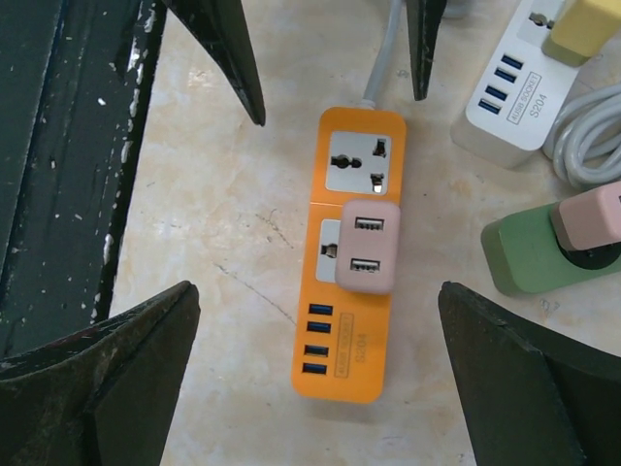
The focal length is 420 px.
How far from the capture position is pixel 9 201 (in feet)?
0.901

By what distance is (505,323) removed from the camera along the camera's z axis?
0.329 ft

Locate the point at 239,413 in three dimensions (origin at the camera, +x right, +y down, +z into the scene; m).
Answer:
(-0.042, 0.107, 0.250)

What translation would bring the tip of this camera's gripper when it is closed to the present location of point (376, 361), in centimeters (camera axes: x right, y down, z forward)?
(3.1, 4.6, 6.8)

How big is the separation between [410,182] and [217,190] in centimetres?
12.3

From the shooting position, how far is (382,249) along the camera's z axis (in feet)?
0.576

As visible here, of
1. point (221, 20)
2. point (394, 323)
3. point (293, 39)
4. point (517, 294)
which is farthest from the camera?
point (293, 39)

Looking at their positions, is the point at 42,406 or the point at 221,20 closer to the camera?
the point at 42,406

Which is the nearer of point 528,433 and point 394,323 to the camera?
point 528,433

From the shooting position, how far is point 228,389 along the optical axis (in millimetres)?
252

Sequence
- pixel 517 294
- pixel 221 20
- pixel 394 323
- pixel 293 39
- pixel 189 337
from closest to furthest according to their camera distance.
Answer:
pixel 189 337
pixel 221 20
pixel 517 294
pixel 394 323
pixel 293 39

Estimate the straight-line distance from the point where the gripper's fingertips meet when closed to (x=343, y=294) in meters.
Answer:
0.076

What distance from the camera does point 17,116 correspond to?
283mm

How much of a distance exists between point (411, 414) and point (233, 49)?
216 millimetres

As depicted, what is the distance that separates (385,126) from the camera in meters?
0.229

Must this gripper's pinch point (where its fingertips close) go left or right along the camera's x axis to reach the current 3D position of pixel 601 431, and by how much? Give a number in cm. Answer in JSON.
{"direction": "right", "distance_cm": 4.0}

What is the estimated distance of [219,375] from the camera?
0.254 metres

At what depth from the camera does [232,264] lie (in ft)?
0.864

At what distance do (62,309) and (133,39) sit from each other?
0.603 feet

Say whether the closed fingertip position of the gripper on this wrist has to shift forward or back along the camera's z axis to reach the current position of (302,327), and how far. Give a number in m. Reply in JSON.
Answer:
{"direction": "forward", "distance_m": 0.074}

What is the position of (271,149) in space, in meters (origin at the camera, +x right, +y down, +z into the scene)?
(-0.025, -0.054, 0.273)

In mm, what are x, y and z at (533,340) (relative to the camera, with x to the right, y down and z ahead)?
(49, 24, 90)

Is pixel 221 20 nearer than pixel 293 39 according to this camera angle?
Yes

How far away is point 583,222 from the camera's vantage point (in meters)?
0.191

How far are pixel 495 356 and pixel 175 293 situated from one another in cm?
9.5

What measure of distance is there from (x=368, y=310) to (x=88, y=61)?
0.248 meters
